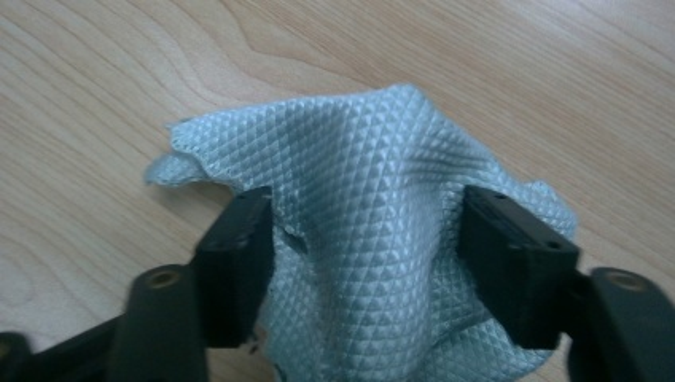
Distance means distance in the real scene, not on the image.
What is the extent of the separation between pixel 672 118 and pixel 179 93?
0.198 meters

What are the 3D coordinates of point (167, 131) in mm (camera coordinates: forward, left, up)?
(131, 64, 23)

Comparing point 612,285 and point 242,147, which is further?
point 242,147

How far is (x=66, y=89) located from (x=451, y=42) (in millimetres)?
157

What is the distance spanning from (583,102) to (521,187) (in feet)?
0.224

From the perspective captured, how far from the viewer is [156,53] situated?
0.140 m

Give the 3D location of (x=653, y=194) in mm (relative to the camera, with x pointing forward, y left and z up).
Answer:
(130, -120, -2)

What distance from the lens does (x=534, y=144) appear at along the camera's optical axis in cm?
13.5

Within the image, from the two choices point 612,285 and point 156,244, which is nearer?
point 612,285

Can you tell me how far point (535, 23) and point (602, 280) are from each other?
0.430ft

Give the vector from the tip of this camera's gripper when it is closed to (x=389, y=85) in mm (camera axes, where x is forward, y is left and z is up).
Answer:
(27, -12, 49)

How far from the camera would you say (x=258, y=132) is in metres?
0.097

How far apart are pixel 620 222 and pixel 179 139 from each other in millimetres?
156

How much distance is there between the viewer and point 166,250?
0.392ft

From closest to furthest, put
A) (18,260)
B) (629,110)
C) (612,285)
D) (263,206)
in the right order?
(612,285), (263,206), (18,260), (629,110)

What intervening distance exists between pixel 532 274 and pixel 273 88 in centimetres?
11.1

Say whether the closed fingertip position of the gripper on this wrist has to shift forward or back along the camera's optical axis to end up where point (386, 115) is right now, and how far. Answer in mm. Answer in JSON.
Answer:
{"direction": "back", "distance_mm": 32}

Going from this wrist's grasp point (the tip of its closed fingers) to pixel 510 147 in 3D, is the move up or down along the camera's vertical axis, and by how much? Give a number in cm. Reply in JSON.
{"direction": "up", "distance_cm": 2.3}

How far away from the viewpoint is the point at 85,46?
0.140 meters

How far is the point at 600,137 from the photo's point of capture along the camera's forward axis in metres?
0.136

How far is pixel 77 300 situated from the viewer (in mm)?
114

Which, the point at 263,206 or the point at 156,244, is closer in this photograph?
the point at 263,206

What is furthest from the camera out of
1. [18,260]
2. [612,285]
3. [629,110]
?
[629,110]

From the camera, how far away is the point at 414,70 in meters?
0.142

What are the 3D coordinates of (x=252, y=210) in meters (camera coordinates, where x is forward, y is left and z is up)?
(0.082, 0.020, -0.005)

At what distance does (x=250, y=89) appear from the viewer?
0.449 ft

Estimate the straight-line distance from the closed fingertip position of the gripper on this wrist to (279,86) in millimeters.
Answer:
63
